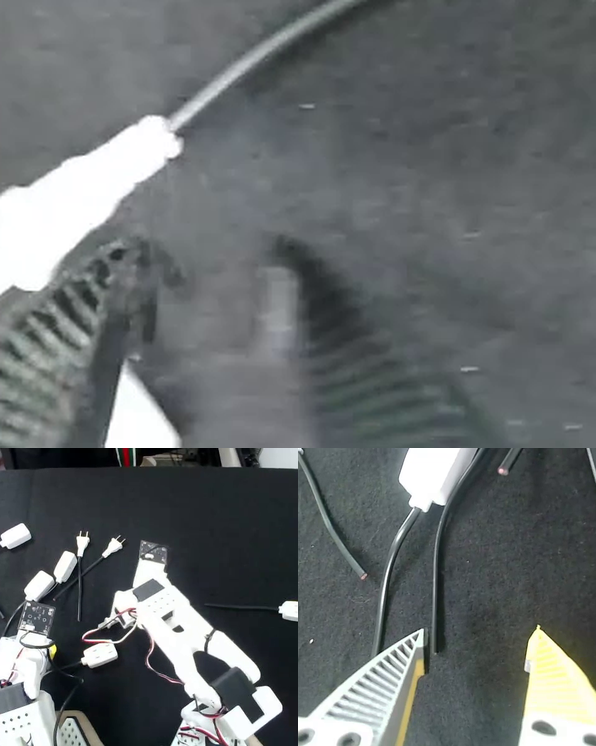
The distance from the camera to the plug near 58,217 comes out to 14 cm.
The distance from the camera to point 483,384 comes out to 16 cm.
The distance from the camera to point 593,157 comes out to 14 cm.
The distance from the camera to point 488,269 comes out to 15 cm.
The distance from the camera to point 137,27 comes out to 13 cm.
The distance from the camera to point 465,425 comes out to 9 cm.
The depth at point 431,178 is 14 cm.
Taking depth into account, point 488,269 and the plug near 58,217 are 8 cm apart.
